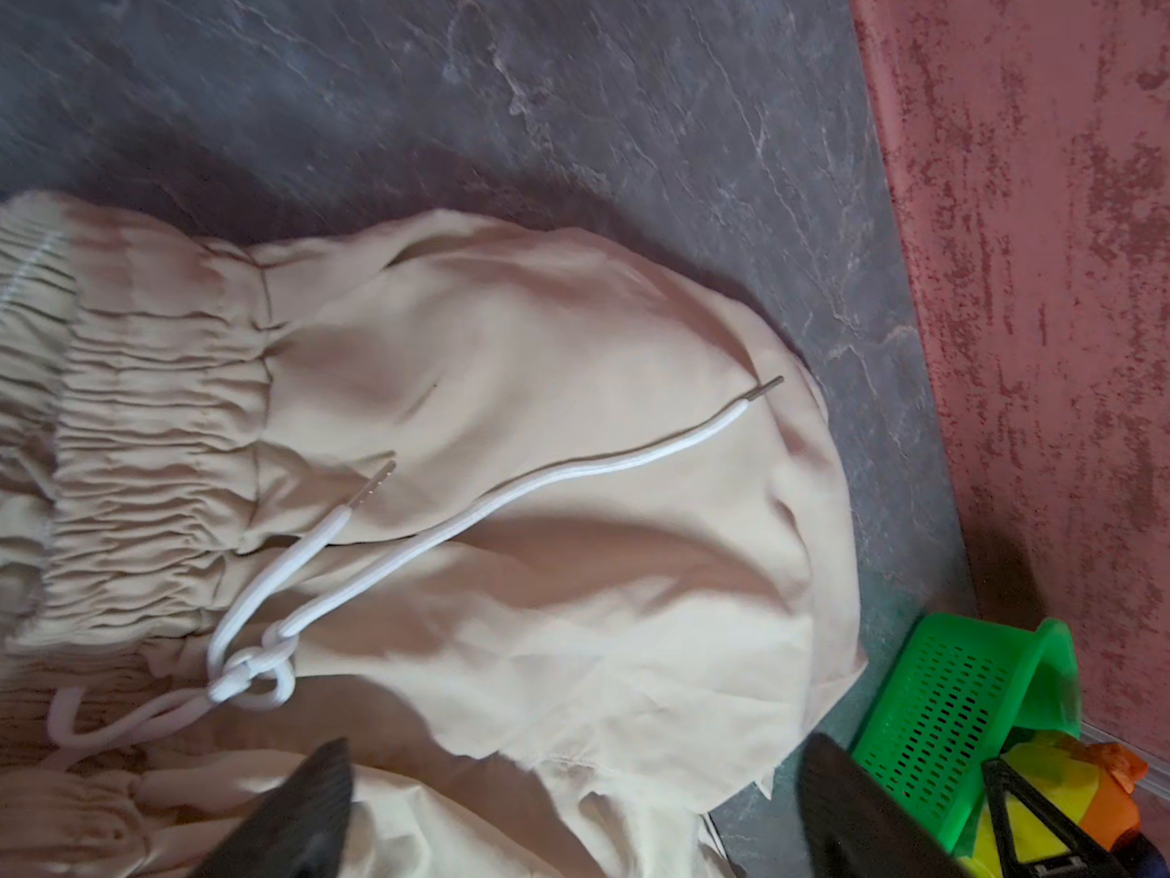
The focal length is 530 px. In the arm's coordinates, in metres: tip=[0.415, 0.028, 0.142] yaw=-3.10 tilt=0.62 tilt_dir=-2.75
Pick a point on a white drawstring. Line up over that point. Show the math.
White drawstring: at (171, 711)
Where the gripper would land: (391, 554)
Offset right in the picture ≈ -0.065 m
Offset up in the picture ≈ -0.033 m
Picture right, in the arm's axes = (cos(yaw), sin(yaw)) = (cos(-3.10), sin(-3.10)) = (-0.999, -0.042)
Picture up, in the arm's axes = (-sin(yaw), cos(yaw)) = (0.042, -0.999)
Move = offset right × picture right + offset up × picture up = -0.065 × (-0.999, -0.042) + (-0.033) × (0.042, -0.999) = (0.064, 0.036) m
New position = tip + move = (0.415, 0.028) + (0.064, 0.036) = (0.479, 0.064) m
Distance to move = √(0.064² + 0.036²) = 0.073 m
Lined up already (within 0.02 m)? 0.073 ≥ 0.02, so no
